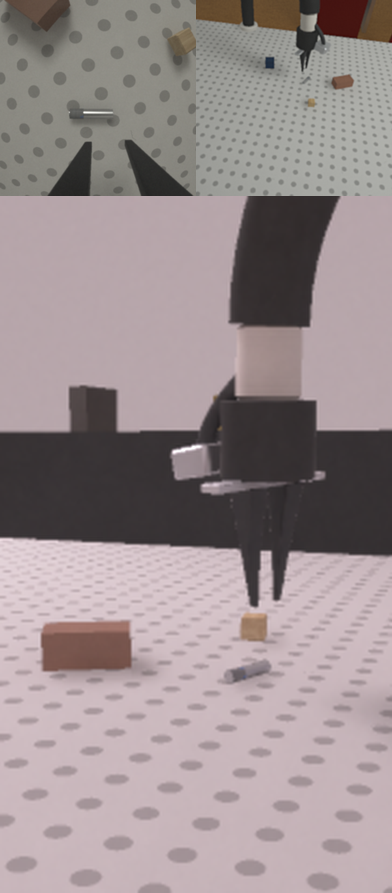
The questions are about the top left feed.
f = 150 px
<question>In gripper-forward terms, how far away is the battery located at column 91, row 114 from the tips?
[A] 8.9 centimeters
[B] 4.8 centimeters</question>
<answer>B</answer>
<question>I want to touch the cube located at column 183, row 42. How should I move, in my own frame?
[A] 7.9 centimeters to the right, 8.1 centimeters up, 4.3 centimeters forward
[B] 7.9 centimeters to the left, 8.1 centimeters up, 4.3 centimeters forward
[C] 7.9 centimeters to the left, 8.1 centimeters down, 4.3 centimeters forward
[D] 7.9 centimeters to the right, 8.1 centimeters down, 4.3 centimeters forward</question>
<answer>A</answer>
<question>how to center the jaws on the battery located at column 91, row 114? left or right, up or down, how much</question>
<answer>1.4 centimeters to the left, 0.7 centimeters up</answer>
